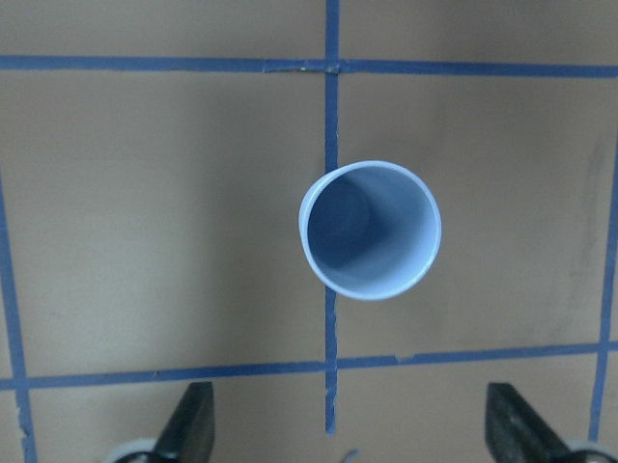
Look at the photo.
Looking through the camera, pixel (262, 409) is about 41.7 centimetres away.
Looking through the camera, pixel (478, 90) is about 37.9 centimetres away.
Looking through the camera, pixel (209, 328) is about 39.6 centimetres away.
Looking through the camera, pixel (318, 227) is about 38.7 centimetres away.
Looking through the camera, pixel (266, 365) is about 40.8 centimetres away.
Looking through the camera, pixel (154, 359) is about 39.6 centimetres away.
